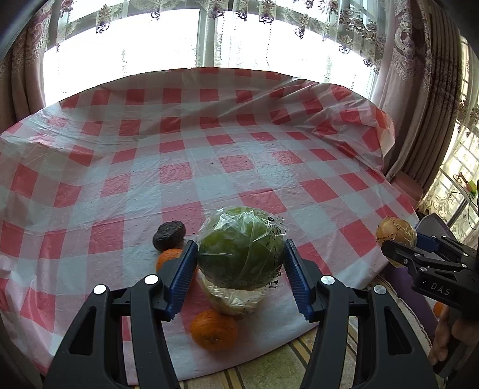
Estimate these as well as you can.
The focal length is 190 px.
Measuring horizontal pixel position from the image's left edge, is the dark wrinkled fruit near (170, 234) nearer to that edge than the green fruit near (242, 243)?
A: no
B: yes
B
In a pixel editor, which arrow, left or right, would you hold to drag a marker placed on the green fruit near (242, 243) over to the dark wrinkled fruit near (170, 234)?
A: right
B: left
B
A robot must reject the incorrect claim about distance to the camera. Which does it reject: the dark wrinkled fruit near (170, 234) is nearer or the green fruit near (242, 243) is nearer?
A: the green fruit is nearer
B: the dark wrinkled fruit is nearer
B
